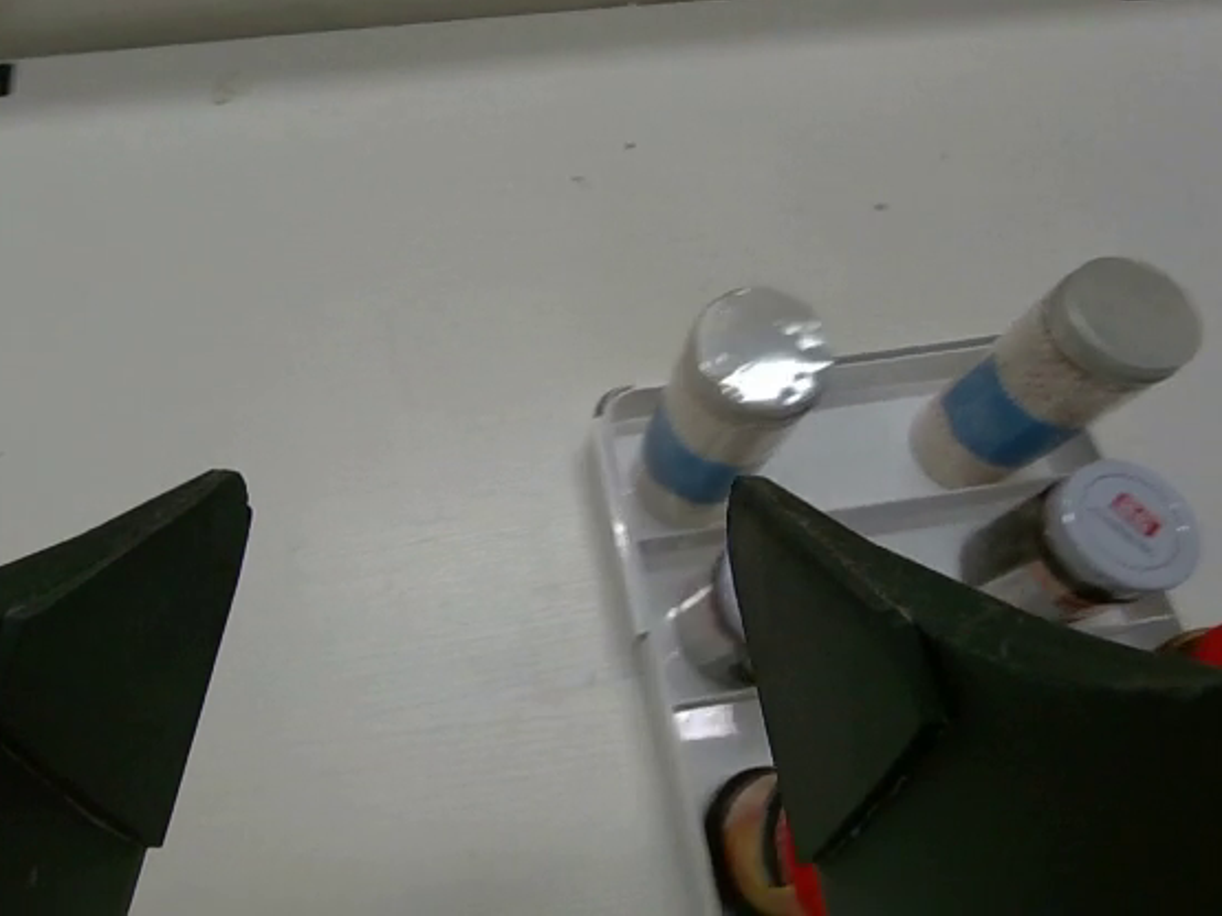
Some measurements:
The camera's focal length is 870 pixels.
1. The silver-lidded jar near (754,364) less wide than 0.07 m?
yes
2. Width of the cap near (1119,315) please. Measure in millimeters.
56 mm
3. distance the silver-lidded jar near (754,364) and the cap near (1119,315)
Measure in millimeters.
166 mm
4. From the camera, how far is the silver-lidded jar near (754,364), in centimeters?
34.5 cm
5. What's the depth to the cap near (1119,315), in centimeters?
36.5 cm
